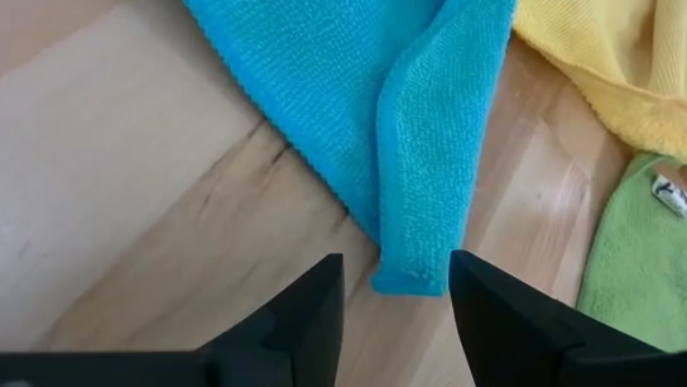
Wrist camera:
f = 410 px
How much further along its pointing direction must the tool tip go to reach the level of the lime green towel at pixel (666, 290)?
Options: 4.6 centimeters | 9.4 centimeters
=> 9.4 centimeters
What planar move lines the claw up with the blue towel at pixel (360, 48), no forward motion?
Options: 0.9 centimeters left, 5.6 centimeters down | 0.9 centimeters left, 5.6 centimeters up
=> 0.9 centimeters left, 5.6 centimeters up
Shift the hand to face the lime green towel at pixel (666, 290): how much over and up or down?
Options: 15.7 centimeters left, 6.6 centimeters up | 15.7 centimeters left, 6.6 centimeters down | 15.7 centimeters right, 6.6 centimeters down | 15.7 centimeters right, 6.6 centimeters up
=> 15.7 centimeters right, 6.6 centimeters down
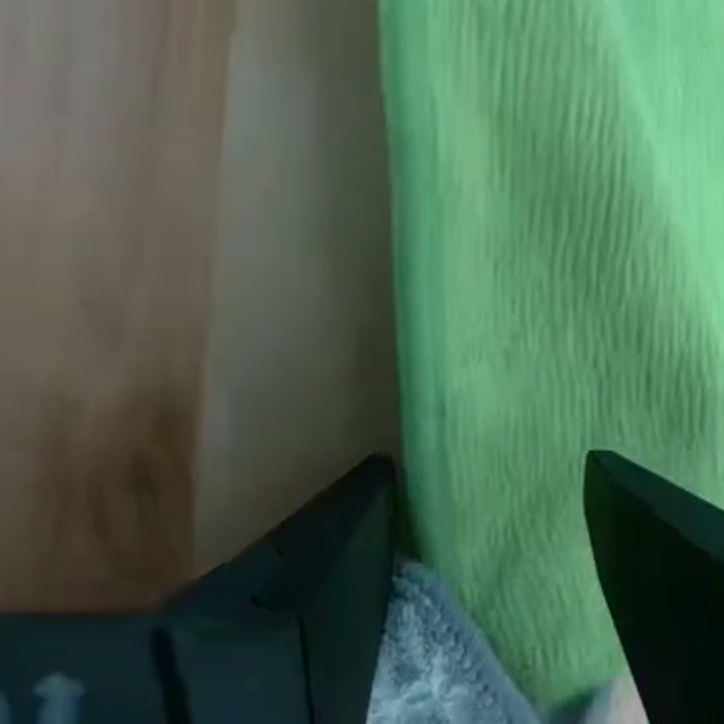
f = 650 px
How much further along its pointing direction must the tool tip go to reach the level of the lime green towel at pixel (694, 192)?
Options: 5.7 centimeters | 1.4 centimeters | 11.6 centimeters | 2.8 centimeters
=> 5.7 centimeters
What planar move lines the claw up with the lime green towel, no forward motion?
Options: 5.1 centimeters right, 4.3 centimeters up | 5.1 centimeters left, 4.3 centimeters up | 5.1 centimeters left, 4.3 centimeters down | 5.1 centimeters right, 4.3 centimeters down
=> 5.1 centimeters right, 4.3 centimeters up
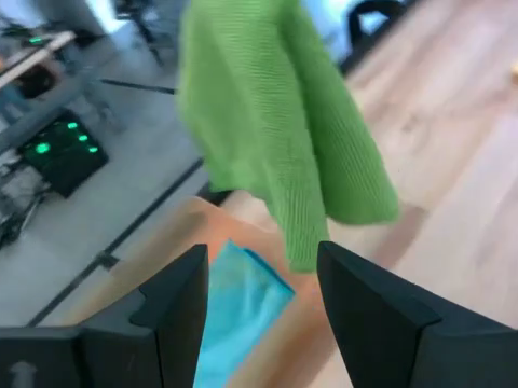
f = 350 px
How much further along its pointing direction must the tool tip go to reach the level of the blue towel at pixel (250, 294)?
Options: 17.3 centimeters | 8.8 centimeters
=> 17.3 centimeters
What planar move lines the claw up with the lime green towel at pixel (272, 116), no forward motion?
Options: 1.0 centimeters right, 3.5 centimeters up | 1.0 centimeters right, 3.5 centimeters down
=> 1.0 centimeters right, 3.5 centimeters up
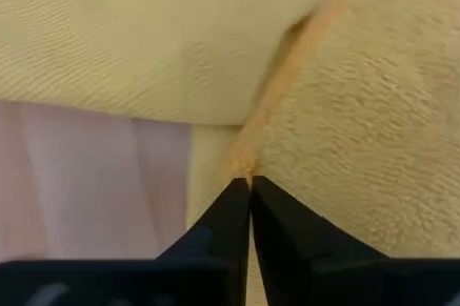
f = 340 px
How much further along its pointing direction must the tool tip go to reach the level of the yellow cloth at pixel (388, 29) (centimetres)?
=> 1.7 centimeters
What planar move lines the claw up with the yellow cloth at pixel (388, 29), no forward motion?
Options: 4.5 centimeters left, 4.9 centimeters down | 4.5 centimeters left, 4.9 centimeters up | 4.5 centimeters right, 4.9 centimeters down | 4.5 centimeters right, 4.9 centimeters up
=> 4.5 centimeters right, 4.9 centimeters up
